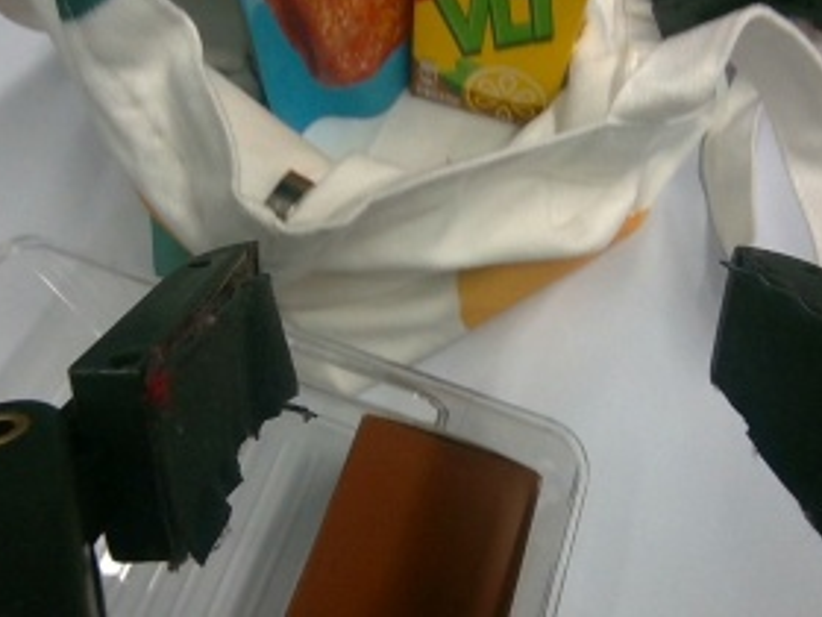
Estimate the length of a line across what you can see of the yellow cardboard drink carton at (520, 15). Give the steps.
Real size ≈ 6.4 cm
Endpoints: (414, 12), (581, 18)
Apparent size = sqrt((581 - 414)^2 + (18 - 12)^2) = 167 px
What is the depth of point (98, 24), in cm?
14.4
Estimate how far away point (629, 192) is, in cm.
22.3
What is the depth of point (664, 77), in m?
0.18
